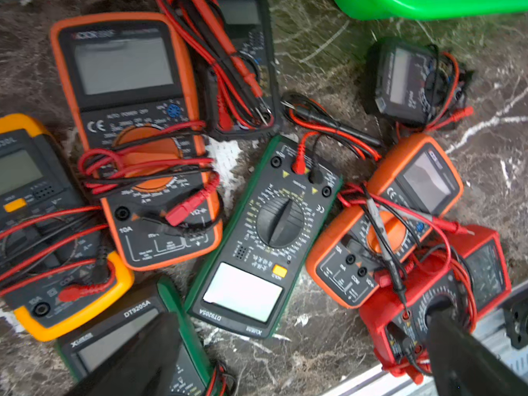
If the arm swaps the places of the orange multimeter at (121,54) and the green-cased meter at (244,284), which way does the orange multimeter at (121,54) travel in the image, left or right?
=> right
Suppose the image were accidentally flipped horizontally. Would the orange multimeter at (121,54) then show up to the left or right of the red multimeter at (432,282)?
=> right
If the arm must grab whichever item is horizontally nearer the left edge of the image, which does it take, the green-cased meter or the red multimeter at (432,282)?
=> the green-cased meter
